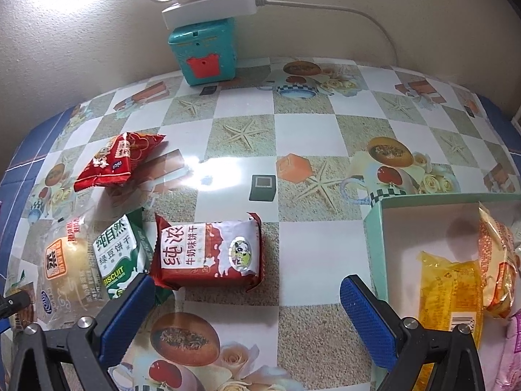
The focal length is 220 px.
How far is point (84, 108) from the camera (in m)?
0.305
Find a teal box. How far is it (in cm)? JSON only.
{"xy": [202, 52], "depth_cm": 21.9}
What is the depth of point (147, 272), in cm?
13.2
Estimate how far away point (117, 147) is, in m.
0.170
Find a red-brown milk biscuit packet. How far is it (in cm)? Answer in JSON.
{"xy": [209, 255], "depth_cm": 13.3}
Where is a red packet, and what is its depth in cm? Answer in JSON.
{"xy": [119, 162], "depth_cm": 16.7}
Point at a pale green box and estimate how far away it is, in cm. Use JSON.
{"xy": [423, 208], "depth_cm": 13.2}
